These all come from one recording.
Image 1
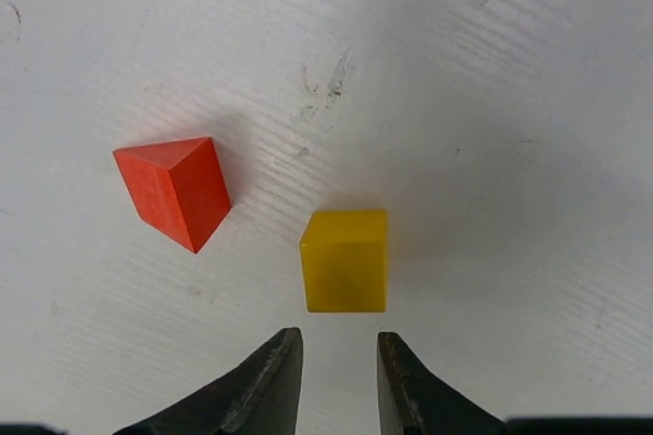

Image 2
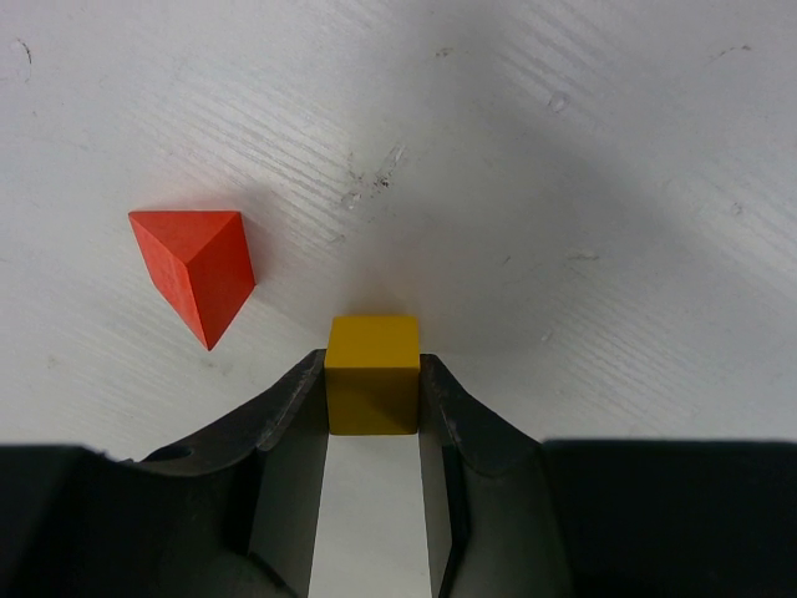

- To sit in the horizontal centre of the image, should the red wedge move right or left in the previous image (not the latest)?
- Right
